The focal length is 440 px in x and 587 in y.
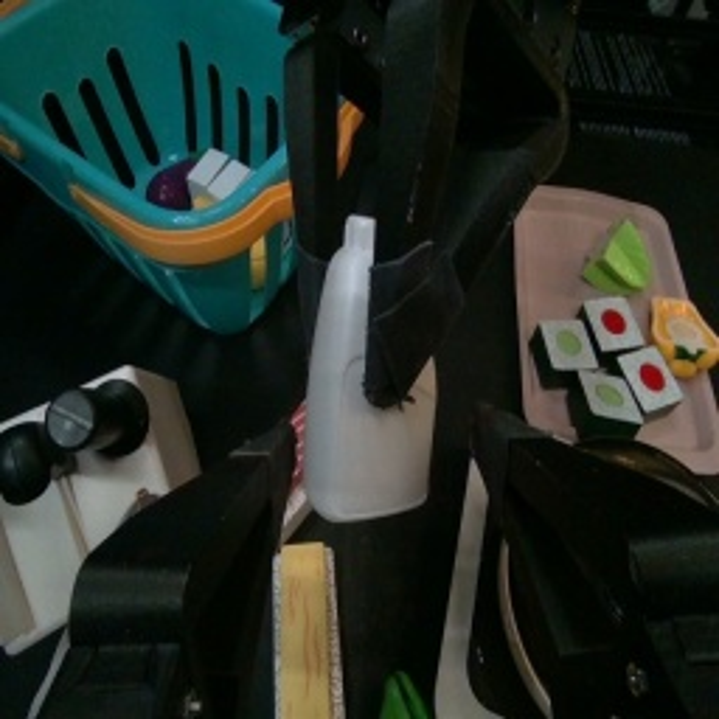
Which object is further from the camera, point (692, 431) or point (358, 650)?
point (692, 431)

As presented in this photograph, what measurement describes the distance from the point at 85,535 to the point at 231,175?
25.3 centimetres

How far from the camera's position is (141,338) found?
0.315 metres

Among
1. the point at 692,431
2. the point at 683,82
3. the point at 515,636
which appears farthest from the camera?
the point at 683,82

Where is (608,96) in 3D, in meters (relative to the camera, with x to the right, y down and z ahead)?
(0.254, -0.206, 0.449)

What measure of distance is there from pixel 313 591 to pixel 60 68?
0.343m

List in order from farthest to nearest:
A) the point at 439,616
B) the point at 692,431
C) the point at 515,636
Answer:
the point at 692,431 > the point at 439,616 > the point at 515,636

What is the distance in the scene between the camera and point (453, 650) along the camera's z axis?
22.2cm

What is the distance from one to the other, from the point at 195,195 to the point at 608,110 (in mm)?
409

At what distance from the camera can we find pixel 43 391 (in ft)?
0.967

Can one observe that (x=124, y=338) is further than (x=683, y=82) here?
No

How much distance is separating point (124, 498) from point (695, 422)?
353mm

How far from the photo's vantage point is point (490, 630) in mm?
225

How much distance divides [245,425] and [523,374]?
19.4cm

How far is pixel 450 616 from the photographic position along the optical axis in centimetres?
22.9

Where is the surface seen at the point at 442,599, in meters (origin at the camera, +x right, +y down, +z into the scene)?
(0.046, 0.101, 0.250)

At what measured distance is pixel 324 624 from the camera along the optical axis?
0.227 m

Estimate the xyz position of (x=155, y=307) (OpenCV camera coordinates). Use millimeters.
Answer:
(-153, -31, 327)

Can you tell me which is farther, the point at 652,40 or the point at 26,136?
the point at 652,40

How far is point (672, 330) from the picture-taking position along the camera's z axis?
1.049 feet

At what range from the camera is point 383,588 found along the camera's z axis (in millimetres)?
251

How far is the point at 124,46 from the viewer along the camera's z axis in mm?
361

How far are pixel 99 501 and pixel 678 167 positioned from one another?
517 millimetres
